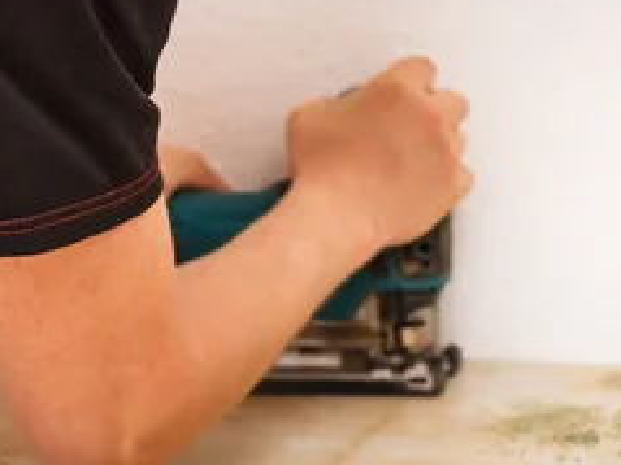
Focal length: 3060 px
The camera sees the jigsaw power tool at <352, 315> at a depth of 1765 mm.
